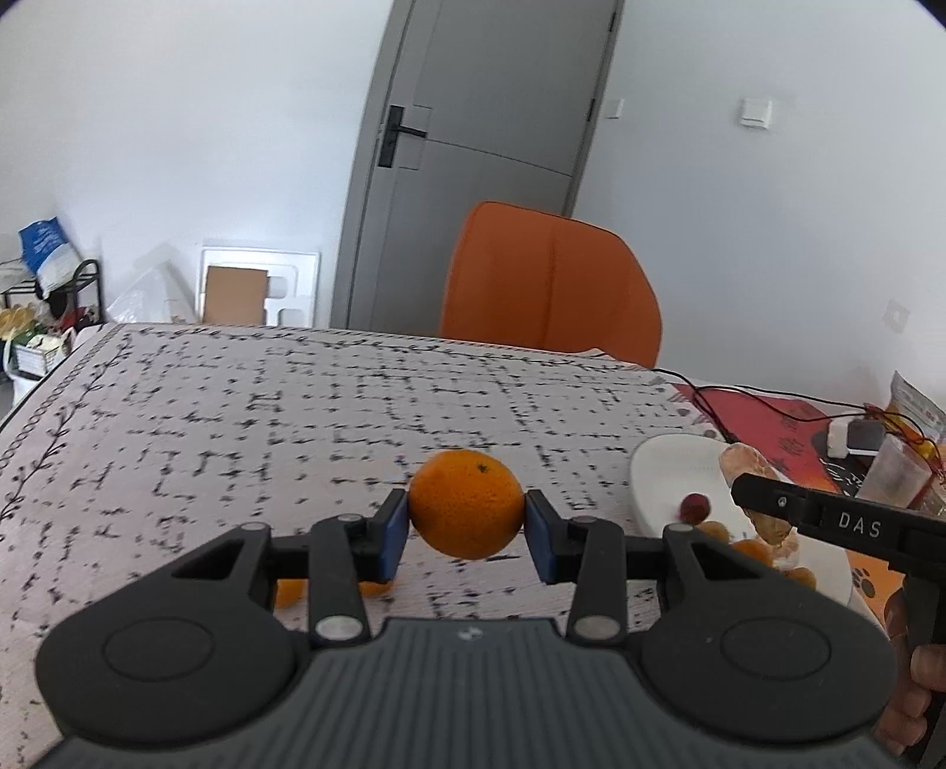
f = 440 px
[request] Suppose the small red fruit at (695, 508) gets towed away from the whole orange at (465, 497). Which side of the small red fruit at (695, 508) is at the back, right or left?
[reply] Left.
[request] Which way, left or right, would the whole orange at (465, 497) travel in the picture if someone kicked it straight away from the small red fruit at (695, 508)?
[reply] Left.
[request] A person stands in front of the camera, facing it. Which of their hands, right or left, is nearer to the white plate at (674, 465)?
[reply] Left.
[request] Suppose the image is mirrored so that its left and right trade places. Is the white plate at (674, 465) then on the right or left side?
[reply] Left.
